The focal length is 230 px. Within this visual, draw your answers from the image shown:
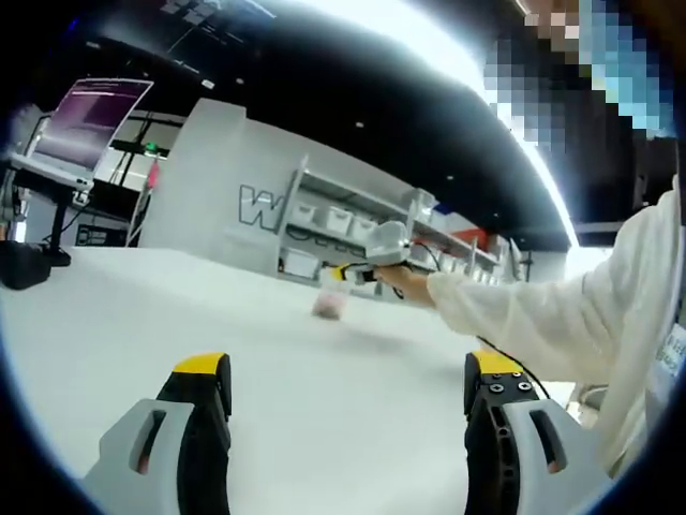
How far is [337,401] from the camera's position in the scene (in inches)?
6.90

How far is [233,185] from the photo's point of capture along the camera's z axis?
2.494 m

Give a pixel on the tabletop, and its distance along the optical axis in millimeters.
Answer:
[161,322], 187 millimeters

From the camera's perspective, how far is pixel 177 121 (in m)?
2.263

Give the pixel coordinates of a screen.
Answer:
[94,113]

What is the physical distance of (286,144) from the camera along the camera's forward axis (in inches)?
111.33

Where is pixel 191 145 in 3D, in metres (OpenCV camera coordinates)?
(-2.072, -1.494, 2.213)

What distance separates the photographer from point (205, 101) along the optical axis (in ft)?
7.334

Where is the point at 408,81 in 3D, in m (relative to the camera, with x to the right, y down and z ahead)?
(0.776, -2.211, 2.123)

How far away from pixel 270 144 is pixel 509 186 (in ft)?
13.303

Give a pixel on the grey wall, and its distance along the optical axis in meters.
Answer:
[214, 182], 2.383 meters

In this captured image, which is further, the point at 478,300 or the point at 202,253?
the point at 202,253

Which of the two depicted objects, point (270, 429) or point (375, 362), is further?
point (375, 362)

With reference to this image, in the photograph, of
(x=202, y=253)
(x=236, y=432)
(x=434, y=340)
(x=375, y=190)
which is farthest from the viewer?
(x=375, y=190)

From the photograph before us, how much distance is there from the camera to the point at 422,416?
0.168 metres

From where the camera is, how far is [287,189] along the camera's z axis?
2833 mm

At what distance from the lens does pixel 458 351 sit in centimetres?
46.7

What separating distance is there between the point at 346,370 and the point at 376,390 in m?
0.051

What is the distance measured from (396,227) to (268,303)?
1.136 feet

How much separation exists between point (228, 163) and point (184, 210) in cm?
82.4

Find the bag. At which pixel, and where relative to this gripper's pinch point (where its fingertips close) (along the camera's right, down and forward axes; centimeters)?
[330,306], offset (-3.5, 6.2, 39.4)
